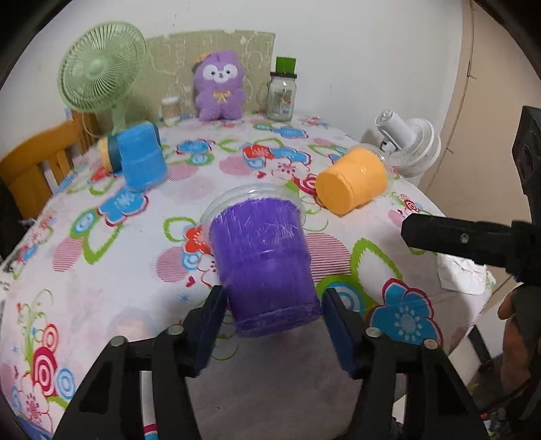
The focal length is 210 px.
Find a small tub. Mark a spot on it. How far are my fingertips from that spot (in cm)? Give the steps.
Where the fingertips would meet: at (271, 290), depth ≈ 13.1 cm
Small tub: at (252, 226), depth ≈ 11.7 cm
Forward = object depth − fingertip depth = 11.7 − 13.1 = -1.4 cm
Right of the fingertips ≈ -1.1 cm
Down from the fingertips ≈ -4.0 cm
Straight-line distance = √(forward² + right² + down²) = √((-1.4)² + (-1.1)² + (-4.0)²) = 4.4 cm
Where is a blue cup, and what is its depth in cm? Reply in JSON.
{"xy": [141, 158], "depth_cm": 21.3}
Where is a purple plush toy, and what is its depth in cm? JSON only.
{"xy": [218, 75], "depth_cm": 41.0}
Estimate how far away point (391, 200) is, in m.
0.278
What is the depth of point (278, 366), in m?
0.120
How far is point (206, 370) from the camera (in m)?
0.113
